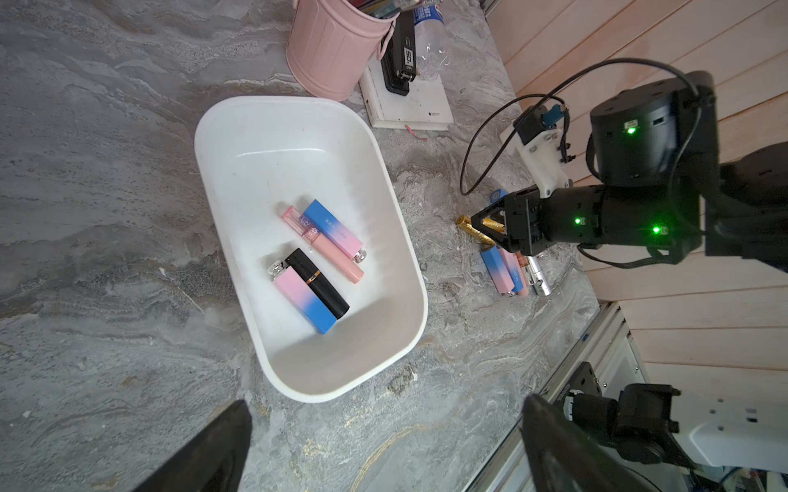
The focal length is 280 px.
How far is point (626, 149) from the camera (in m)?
0.208
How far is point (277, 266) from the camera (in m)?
0.265
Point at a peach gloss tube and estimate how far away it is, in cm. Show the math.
Position in the image: (296, 221)
Edges: (286, 211), (360, 279)
Apparent span = sqrt((360 - 286)^2 + (279 - 211)^2) = 100 px
Actual span ≈ 10.1 cm
Depth = focal length * actual span / apparent span = 280 * 10.1 / 100 = 28.3 cm
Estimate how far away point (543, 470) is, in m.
0.083
